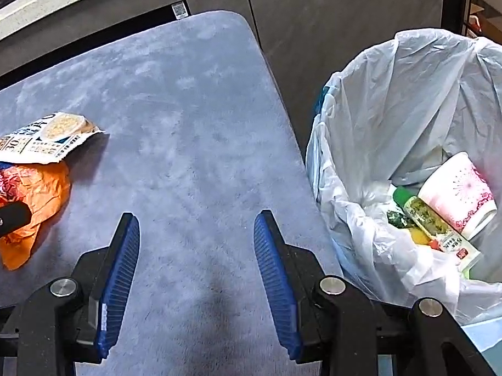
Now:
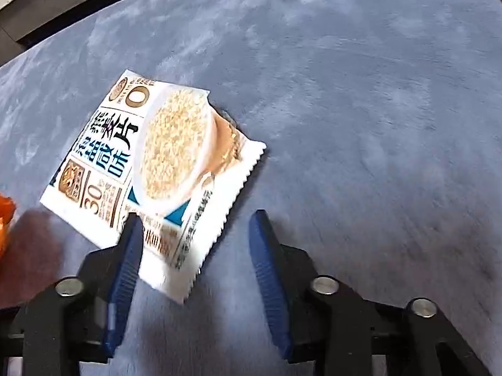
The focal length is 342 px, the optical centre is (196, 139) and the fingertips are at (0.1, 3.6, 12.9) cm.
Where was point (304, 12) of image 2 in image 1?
[134, 80]
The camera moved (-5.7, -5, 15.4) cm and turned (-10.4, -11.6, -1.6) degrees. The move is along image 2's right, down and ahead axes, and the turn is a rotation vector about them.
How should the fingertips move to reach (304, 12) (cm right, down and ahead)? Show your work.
In image 1: (134, 80)
Lens distortion: too large to triangulate
Depth: about 19.0 cm
Right of the camera: about 6.6 cm
Down from the camera: about -7.7 cm
Offset = (right, down, depth) - fingertips = (6.6, -7.7, 19.0) - (0.1, 3.6, 12.9) = (6.5, -11.3, 6.1) cm
Between the fingers? no
